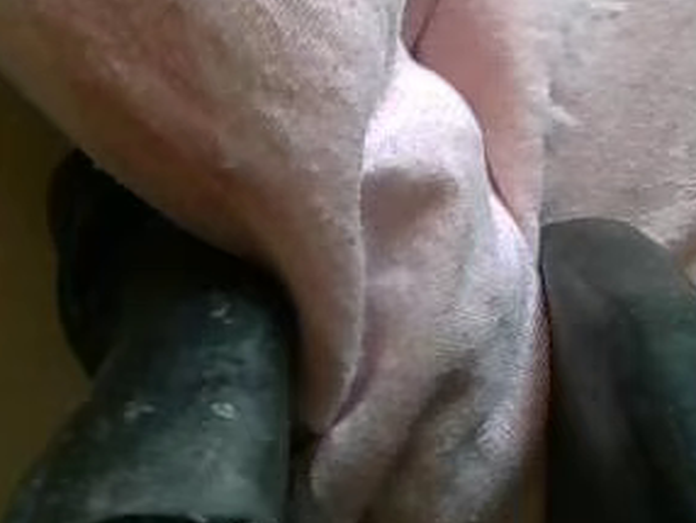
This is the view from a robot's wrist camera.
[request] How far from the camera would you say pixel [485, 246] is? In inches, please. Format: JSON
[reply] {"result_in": 3.0}
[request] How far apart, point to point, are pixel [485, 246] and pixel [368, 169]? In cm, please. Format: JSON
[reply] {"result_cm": 1.3}
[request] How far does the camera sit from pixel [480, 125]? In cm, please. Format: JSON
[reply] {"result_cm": 9.7}
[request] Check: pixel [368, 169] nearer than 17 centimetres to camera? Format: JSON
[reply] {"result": true}
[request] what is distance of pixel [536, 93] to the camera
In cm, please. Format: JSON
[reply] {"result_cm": 10.2}
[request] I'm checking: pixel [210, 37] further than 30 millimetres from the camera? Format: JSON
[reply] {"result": true}
